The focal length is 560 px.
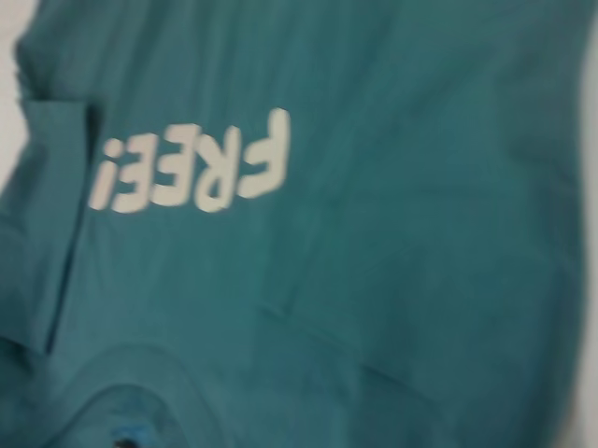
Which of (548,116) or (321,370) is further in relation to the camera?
(321,370)

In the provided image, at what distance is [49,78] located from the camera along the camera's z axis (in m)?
0.482

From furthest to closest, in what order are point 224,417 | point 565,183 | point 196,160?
point 196,160 > point 224,417 > point 565,183

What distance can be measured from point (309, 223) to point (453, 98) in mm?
88

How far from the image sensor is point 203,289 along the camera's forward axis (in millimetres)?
313

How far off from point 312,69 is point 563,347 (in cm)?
18.4

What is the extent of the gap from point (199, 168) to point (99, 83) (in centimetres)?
15.0

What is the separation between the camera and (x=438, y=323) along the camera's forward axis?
224 millimetres

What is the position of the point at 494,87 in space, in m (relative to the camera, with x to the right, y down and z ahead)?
(0.077, -0.056, 0.230)

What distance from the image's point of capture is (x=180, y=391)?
1.003 feet

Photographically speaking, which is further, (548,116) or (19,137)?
(19,137)

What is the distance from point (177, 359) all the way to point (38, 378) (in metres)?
0.138

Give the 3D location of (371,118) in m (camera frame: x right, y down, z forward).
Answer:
(0.032, -0.052, 0.269)

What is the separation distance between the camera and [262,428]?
266 millimetres

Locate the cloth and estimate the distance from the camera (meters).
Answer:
(392, 280), 0.241 meters

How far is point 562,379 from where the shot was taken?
19.7 cm

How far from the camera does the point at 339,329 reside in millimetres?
252

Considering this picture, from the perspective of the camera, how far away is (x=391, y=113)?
263 millimetres
